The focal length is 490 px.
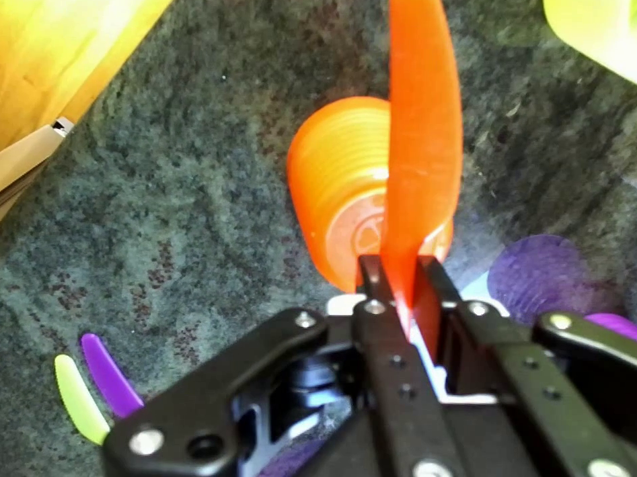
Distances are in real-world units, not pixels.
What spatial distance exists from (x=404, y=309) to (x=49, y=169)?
8.20 inches

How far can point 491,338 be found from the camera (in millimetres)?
111

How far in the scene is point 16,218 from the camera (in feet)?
0.899

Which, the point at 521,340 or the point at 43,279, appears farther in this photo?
the point at 43,279

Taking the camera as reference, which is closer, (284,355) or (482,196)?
(284,355)

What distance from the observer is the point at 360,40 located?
0.236m

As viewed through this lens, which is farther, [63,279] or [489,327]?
[63,279]

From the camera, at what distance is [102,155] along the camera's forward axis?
0.257 metres

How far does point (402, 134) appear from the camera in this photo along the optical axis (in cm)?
14.9

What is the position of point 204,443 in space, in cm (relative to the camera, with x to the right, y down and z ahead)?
(-2.0, 3.5, 8.5)

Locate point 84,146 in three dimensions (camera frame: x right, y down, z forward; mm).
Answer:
(-122, -48, 255)

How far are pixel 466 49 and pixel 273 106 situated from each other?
0.321ft

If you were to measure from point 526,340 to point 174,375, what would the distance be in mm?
272

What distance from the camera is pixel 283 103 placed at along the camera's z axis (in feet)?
0.815

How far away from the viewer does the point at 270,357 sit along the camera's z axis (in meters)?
0.106

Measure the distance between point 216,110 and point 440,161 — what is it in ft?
0.453

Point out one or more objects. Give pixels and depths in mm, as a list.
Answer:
- orange plastic knife (426, 116): 146 mm
- purple knife (111, 377): 324 mm
- lime knife (80, 398): 332 mm

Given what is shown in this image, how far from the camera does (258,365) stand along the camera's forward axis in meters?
0.102
